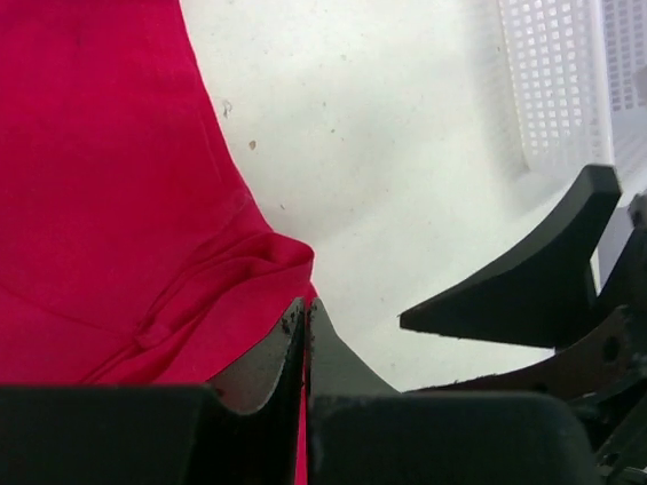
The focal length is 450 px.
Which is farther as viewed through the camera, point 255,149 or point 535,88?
point 535,88

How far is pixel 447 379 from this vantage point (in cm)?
45.2

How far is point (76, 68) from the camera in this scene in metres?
0.217

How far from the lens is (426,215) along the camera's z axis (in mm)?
413

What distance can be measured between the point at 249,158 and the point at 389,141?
13.6 centimetres

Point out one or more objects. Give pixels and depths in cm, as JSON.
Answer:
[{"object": "t-shirt", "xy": [79, 183], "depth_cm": 21.8}]

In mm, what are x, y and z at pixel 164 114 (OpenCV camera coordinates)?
(-87, -69, 245)

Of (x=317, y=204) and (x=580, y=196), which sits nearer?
(x=580, y=196)

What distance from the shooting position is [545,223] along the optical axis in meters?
0.193

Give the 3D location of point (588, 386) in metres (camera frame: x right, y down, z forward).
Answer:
(0.079, 0.043, 0.131)

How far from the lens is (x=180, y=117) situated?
9.85 inches

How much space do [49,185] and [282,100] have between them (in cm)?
15.7

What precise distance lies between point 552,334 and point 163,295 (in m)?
0.202

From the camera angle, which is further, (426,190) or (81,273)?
(426,190)

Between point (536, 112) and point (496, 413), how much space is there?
51.0 cm

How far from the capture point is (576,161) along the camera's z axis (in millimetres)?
458

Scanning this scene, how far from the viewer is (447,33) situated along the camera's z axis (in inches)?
16.35

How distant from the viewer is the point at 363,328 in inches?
14.62
